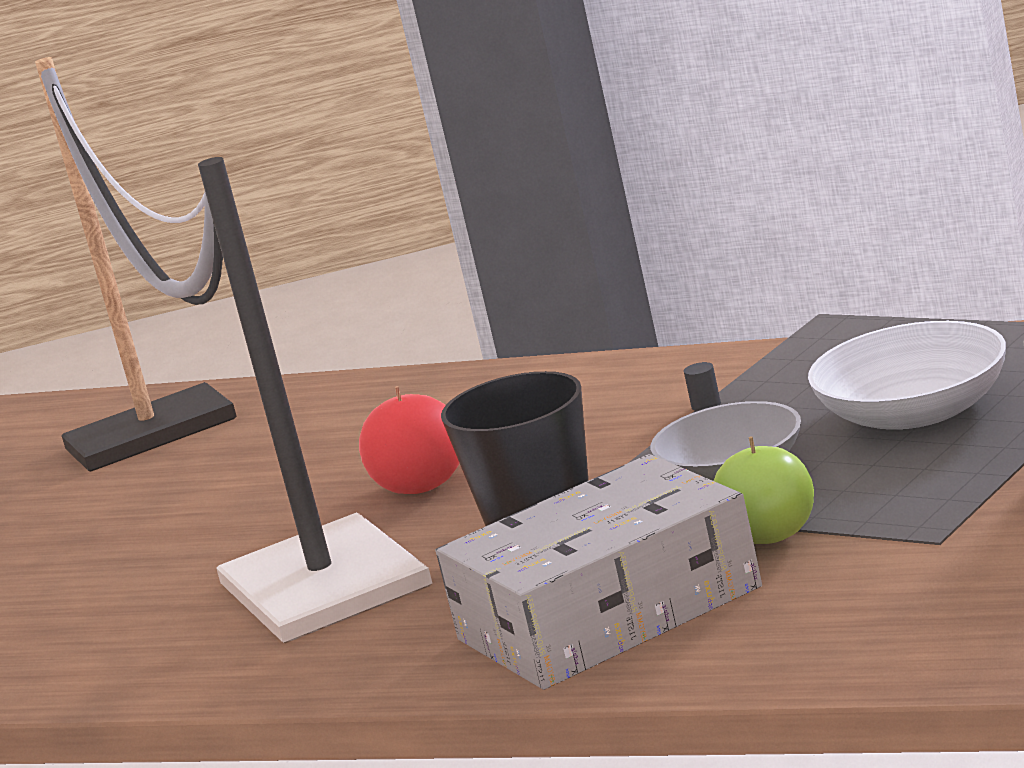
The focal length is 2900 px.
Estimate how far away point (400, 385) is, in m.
2.181
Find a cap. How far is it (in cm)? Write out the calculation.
Position in the image: (702, 386)
Endpoints: (697, 363), (706, 408)
Span in pixels = √((706 - 697)² + (408 - 363)²) = 46 px
Physical span ≈ 3.2 cm
Depth = focal length × physical span / span in pixels = 2900 × 3.2 / 46 = 201.7 cm
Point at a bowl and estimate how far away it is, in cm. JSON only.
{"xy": [725, 434], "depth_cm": 192.2}
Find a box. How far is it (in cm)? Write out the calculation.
Position in the image: (599, 569)
Endpoints: (456, 633), (745, 505)
Span in pixels = √((745 - 456)² + (633 - 505)²) = 316 px
Physical span ≈ 19.0 cm
Depth = focal length × physical span / span in pixels = 2900 × 19.0 / 316 = 174.4 cm
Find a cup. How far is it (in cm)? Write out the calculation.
Position in the image: (519, 440)
Endpoints: (460, 464), (582, 414)
Span in pixels = √((582 - 460)² + (464 - 414)²) = 132 px
Physical span ≈ 8.3 cm
Depth = focal length × physical span / span in pixels = 2900 × 8.3 / 132 = 182.3 cm
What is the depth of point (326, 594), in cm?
181.9
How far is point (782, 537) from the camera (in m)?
1.761
